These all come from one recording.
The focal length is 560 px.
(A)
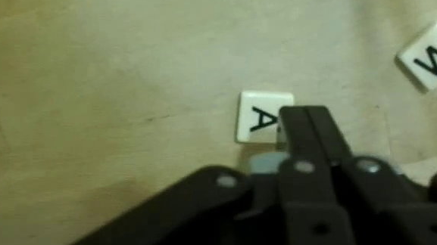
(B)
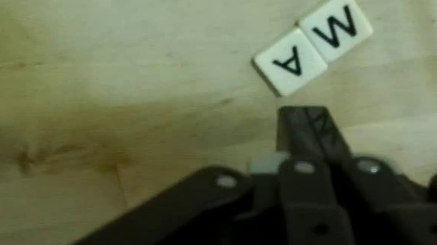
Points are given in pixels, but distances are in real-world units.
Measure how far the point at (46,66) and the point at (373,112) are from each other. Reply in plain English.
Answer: It's about 4.6 inches.
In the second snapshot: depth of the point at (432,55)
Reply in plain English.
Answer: It's roughly 7.7 inches from the lens.
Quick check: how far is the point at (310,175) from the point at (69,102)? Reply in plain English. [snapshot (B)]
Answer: About 3.9 inches.
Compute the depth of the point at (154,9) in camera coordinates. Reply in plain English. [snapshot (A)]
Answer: About 7.3 inches from the camera.
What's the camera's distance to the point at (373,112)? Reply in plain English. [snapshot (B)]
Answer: About 8.1 inches.
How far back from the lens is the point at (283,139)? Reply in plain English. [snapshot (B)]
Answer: Approximately 6.1 inches.
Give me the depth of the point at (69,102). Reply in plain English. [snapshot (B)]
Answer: 7.5 inches or so.
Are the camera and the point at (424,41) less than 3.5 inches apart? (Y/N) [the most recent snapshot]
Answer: N.
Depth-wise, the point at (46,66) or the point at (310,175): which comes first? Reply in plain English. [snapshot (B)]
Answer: The point at (310,175) is nearer the lens.
